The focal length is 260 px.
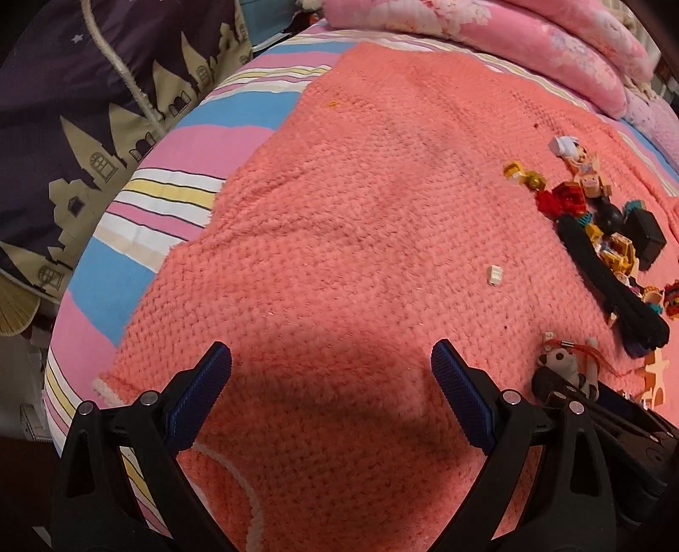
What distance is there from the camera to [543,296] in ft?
0.480

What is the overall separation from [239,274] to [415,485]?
0.159m

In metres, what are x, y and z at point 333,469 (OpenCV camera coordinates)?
(-0.001, 0.099, 0.106)

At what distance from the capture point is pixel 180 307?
0.145m

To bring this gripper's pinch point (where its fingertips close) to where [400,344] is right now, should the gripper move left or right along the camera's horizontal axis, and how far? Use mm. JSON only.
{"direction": "right", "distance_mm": 37}

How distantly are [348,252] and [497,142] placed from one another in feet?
0.670

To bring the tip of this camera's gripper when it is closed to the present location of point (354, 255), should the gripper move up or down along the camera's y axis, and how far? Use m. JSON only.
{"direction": "up", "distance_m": 0.046}

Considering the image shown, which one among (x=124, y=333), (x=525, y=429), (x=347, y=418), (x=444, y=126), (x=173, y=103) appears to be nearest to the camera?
(x=525, y=429)

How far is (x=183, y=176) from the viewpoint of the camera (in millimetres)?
207

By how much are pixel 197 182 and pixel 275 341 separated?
6.37 inches

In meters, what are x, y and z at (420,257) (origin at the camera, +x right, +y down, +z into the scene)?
(0.053, -0.010, 0.160)

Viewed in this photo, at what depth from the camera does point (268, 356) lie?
0.438ft

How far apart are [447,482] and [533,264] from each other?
15.9cm

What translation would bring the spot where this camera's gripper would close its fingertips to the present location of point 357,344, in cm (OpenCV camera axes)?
(1.2, 0.4, 0.9)

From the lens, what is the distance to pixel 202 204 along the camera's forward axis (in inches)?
7.47

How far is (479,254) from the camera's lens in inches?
6.33

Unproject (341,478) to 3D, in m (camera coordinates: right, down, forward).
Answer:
(0.003, 0.103, 0.103)

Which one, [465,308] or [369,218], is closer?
[465,308]

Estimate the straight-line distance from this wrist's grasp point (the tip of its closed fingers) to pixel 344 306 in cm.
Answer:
2.6

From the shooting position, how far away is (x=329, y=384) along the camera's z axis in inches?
4.94

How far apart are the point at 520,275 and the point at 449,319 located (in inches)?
2.74

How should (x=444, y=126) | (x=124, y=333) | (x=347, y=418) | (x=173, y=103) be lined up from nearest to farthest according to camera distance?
1. (x=347, y=418)
2. (x=124, y=333)
3. (x=444, y=126)
4. (x=173, y=103)

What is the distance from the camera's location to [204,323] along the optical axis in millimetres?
142

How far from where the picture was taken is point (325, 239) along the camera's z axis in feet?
0.541

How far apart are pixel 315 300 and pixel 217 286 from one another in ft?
0.205

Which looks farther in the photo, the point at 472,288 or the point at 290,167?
the point at 290,167
